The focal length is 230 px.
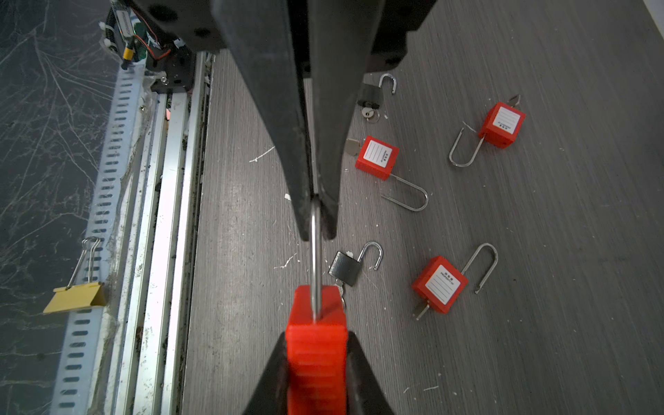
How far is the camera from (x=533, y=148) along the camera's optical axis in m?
0.319

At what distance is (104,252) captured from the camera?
0.948ft

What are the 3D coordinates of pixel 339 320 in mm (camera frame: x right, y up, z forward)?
(7, -35, 79)

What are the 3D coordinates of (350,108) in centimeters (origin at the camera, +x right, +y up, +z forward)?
(1.0, 3.0, 7.3)

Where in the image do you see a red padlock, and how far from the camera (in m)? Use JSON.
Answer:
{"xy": [315, 320], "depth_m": 0.079}

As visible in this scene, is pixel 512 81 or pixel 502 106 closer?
pixel 502 106

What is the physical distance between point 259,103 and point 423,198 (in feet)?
0.920

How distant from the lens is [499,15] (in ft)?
1.252

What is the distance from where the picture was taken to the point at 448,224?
0.294 m

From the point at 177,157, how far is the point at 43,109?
0.729ft

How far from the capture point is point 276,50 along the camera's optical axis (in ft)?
0.211

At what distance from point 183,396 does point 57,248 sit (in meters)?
0.233

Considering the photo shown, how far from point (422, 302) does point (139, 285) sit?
335 mm

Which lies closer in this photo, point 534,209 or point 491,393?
point 491,393

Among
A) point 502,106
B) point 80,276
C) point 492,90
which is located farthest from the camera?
point 492,90

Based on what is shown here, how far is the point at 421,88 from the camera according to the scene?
348mm

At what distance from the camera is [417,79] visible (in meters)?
0.352

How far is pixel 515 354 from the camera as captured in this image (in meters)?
0.256
